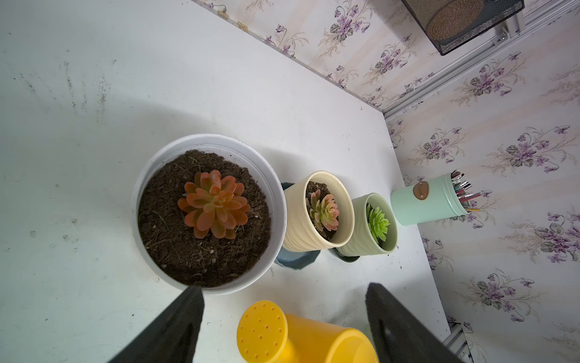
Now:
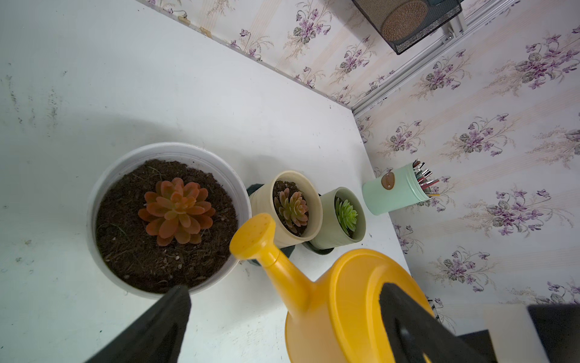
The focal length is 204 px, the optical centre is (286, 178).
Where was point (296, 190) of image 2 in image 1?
[327, 192]
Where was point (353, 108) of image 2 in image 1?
[385, 111]
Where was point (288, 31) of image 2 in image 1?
[325, 28]
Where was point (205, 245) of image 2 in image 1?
[239, 241]
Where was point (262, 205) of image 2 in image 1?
[293, 206]
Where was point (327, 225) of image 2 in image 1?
[356, 232]
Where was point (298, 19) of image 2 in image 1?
[337, 15]
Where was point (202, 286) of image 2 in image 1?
[234, 284]
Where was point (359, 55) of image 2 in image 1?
[397, 55]
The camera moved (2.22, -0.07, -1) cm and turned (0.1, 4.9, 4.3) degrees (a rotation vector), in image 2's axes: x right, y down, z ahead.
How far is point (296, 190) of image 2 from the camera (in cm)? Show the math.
In image 1: (327, 192)
Lens distortion: small
With the camera's turn undone = (327, 192) rotated by (-0.1, -4.9, -4.3) degrees = (310, 190)
Parallax in x = 310 - 296 = 14 px
Pixels from centre = 310 - 286 = 24 px
Depth = (focal length × move right - pixels from centre × move ahead) / parallax = (204 × 2.22 - 24 × (-1)) / 14 = (452.88 - (-24)) / 14 = 476.88 / 14 = 34.1 cm
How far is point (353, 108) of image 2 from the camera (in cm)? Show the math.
In image 1: (385, 111)
Lens distortion: small
With the camera's turn undone = (385, 111) rotated by (-0.1, -4.9, -4.3) degrees = (359, 107)
Parallax in x = 359 - 353 = 6 px, too small to triangulate
Estimated depth ≈ 91.7 cm
